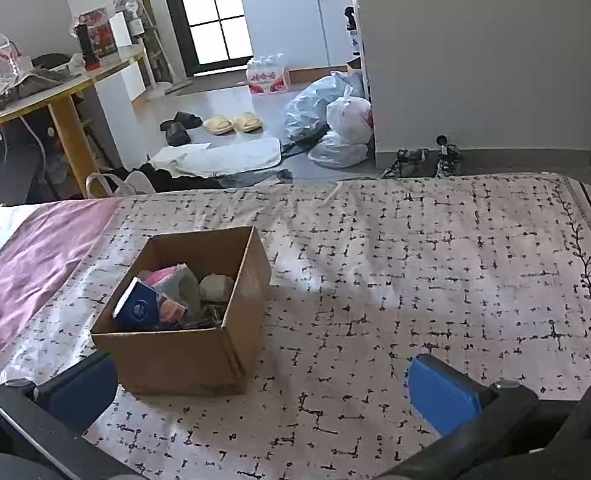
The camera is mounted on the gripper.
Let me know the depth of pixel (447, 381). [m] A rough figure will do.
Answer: 0.11 m.
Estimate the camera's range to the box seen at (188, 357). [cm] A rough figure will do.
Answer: 44 cm.
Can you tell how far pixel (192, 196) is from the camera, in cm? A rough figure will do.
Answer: Depth: 88 cm.
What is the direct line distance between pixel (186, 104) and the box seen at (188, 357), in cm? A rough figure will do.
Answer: 274 cm
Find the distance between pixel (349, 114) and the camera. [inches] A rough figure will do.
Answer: Estimated at 68 in.
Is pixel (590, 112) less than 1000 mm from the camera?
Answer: no
